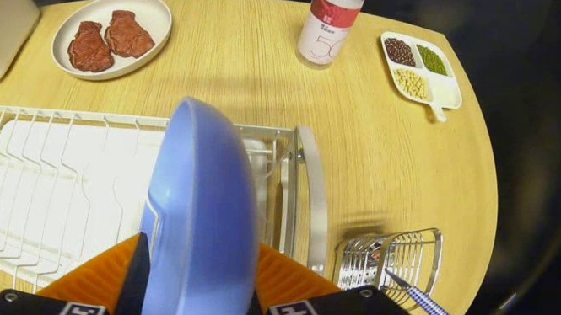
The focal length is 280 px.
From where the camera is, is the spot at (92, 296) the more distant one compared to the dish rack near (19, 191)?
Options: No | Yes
No
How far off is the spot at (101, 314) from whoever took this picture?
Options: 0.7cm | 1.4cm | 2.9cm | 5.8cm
5.8cm
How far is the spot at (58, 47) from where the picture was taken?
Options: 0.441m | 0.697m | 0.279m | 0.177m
0.279m
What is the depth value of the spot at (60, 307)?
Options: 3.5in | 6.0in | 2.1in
2.1in
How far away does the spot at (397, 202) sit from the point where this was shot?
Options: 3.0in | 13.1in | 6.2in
13.1in
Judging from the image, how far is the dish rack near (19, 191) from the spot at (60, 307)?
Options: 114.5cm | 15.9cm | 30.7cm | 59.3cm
30.7cm
